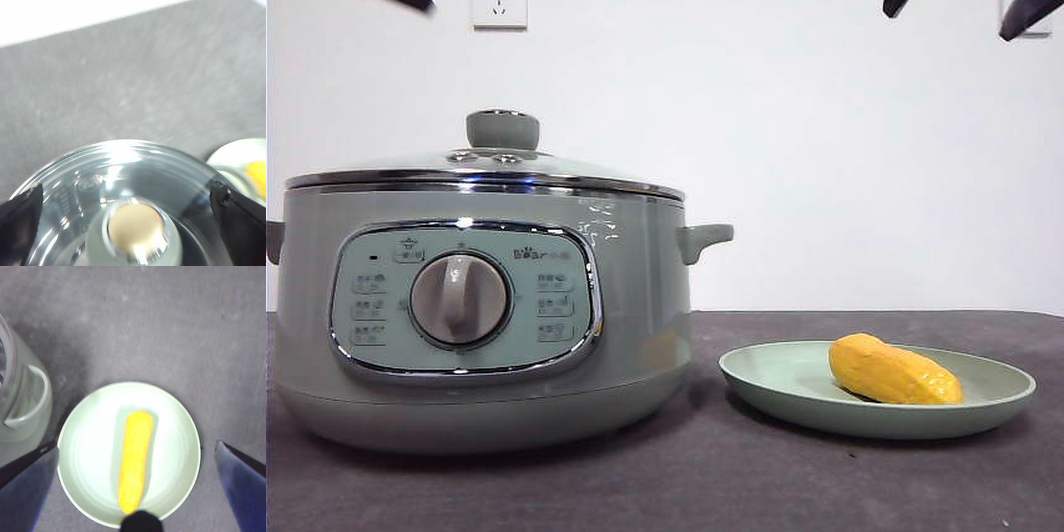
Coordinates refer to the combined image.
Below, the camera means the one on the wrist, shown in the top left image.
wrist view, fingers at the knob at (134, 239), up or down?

Down.

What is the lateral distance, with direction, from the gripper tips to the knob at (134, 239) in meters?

Right 0.004 metres.

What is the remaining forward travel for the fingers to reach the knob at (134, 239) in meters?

Approximately 0.044 metres.

